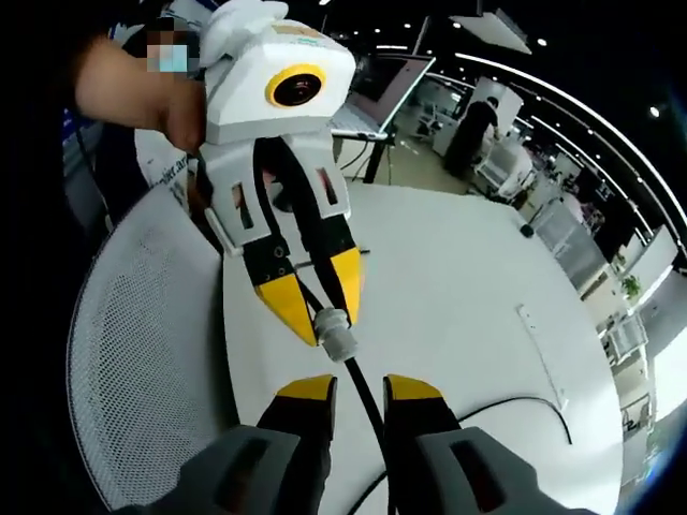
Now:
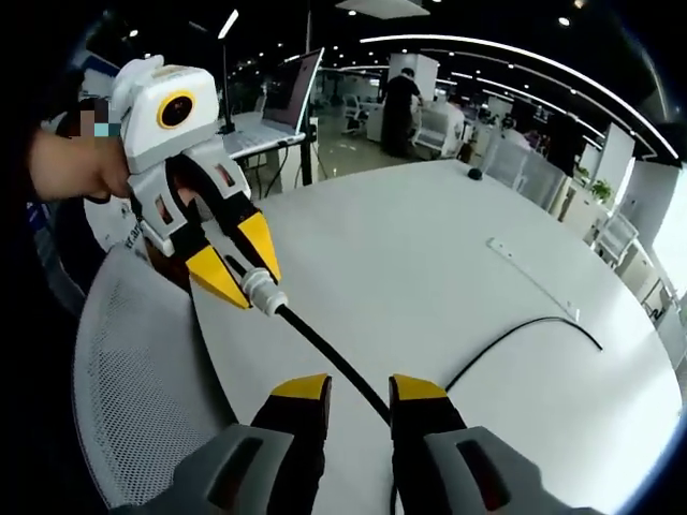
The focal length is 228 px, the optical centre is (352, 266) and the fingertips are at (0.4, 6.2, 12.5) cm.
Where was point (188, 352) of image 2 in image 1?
[203, 321]
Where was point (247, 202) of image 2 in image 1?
[345, 228]
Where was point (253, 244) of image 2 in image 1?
[341, 283]
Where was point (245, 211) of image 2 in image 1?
[341, 243]
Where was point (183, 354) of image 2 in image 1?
[197, 319]
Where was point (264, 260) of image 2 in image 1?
[347, 303]
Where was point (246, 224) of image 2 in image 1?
[339, 258]
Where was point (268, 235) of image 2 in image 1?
[358, 274]
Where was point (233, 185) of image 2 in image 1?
[335, 203]
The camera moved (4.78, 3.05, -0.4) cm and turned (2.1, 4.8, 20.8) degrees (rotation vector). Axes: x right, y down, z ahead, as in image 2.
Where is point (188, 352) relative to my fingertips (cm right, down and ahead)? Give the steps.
In image 1: (203, 321)
Lens distortion: too large to triangulate
Estimated depth ≈ 23.8 cm
Right of the camera ≈ -22.8 cm
Down from the camera ≈ 12.0 cm
From the fingertips = (right, down, depth) - fingertips = (-22.8, 12.0, 23.8) - (0.4, 6.2, 12.5) = (-23.2, 5.8, 11.3) cm
If I closed now, would that point be between the fingertips? no
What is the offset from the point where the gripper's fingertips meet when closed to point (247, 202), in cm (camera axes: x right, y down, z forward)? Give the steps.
In image 1: (345, 228)
Lens distortion: too large to triangulate
Estimated depth ≈ 13.7 cm
Right of the camera ≈ -7.1 cm
Down from the camera ≈ -4.3 cm
From the fingertips = (right, down, depth) - fingertips = (-7.1, -4.3, 13.7) - (0.4, 6.2, 12.5) = (-7.5, -10.5, 1.2) cm
If I closed now, would that point be between the fingertips? no
